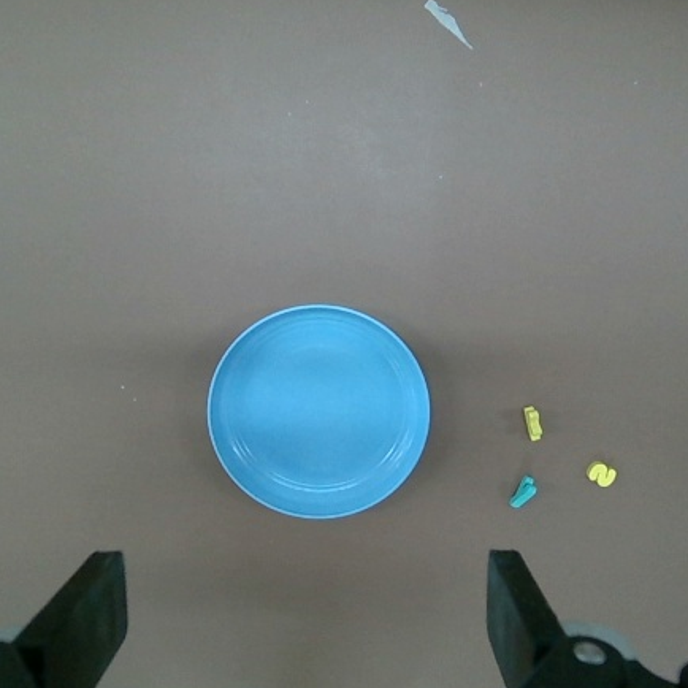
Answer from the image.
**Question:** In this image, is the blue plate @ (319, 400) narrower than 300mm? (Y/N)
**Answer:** Y

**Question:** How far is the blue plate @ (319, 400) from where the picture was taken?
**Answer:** Around 56.8cm

